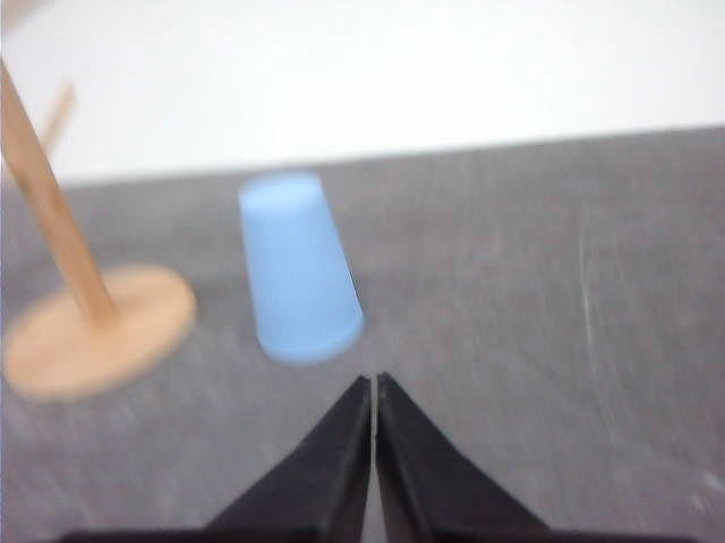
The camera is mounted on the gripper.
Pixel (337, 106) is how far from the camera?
about 70.1 cm
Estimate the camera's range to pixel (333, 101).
about 69.8 cm
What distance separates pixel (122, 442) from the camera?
about 31.6 cm
